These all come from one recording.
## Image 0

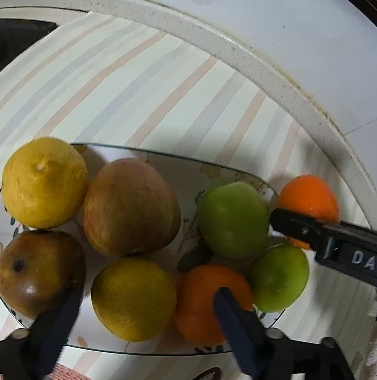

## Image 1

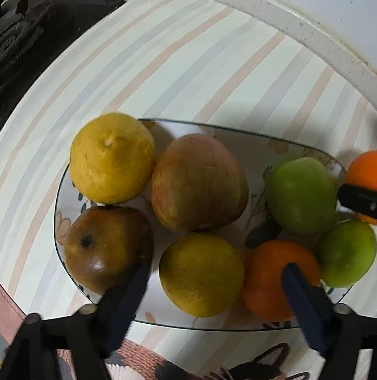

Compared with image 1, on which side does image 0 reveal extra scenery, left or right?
Right

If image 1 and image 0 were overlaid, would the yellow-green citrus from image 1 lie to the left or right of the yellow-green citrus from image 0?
Right

